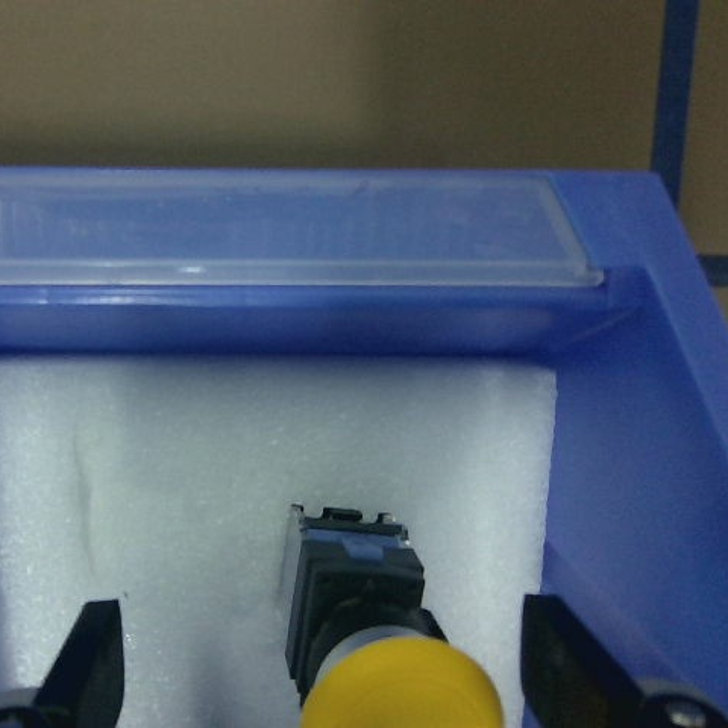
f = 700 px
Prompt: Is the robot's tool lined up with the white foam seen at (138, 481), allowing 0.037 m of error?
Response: No.

